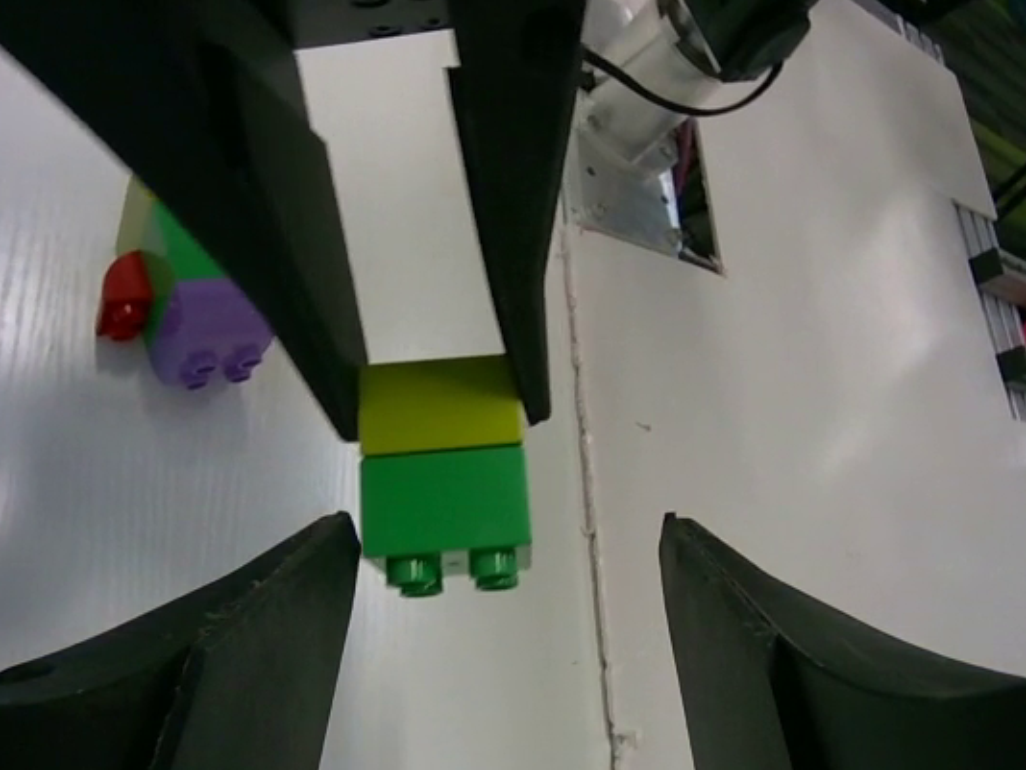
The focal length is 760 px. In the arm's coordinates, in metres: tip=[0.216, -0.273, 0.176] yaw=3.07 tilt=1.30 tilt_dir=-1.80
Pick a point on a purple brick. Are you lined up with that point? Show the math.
Purple brick: pixel (214, 333)
Going straight down, the gripper lands at: (505, 537)
Error right in the image ≈ -0.050 m
Error up in the image ≈ 0.096 m
Image right, in the arm's axes = (cos(yaw), sin(yaw)) = (cos(3.07), sin(3.07)) = (-0.997, 0.072)
Image up, in the arm's axes = (-sin(yaw), cos(yaw)) = (-0.072, -0.997)
Move = error right × image right + error up × image up = -0.050 × (-0.997, 0.072) + 0.096 × (-0.072, -0.997) = (0.043, -0.099) m
Goal = tip + move = (0.216, -0.273) + (0.043, -0.099) = (0.259, -0.372) m
Distance to move = √(0.043² + (-0.099)²) = 0.108 m
Lined up (within 0.02 m)? 0.108 ≥ 0.02, so no
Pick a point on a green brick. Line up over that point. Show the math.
Green brick: pixel (448, 505)
Going straight down, the gripper lands at: (505, 537)
Error right in the image ≈ -0.014 m
Error up in the image ≈ 0.004 m
Image right, in the arm's axes = (cos(yaw), sin(yaw)) = (cos(3.07), sin(3.07)) = (-0.997, 0.072)
Image up, in the arm's axes = (-sin(yaw), cos(yaw)) = (-0.072, -0.997)
Move = error right × image right + error up × image up = -0.014 × (-0.997, 0.072) + 0.004 × (-0.072, -0.997) = (0.014, -0.005) m
Goal = tip + move = (0.216, -0.273) + (0.014, -0.005) = (0.230, -0.278) m
Distance to move = √(0.014² + (-0.005)²) = 0.015 m
Lined up to begin with (within 0.02 m)? 0.015 < 0.02, so yes
